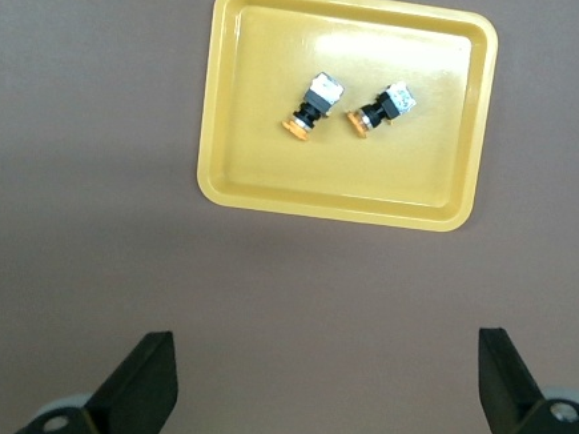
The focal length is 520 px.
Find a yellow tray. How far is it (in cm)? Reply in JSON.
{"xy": [280, 35], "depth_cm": 62.3}
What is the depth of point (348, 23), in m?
0.624
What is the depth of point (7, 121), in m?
0.621
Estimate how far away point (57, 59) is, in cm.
61.6
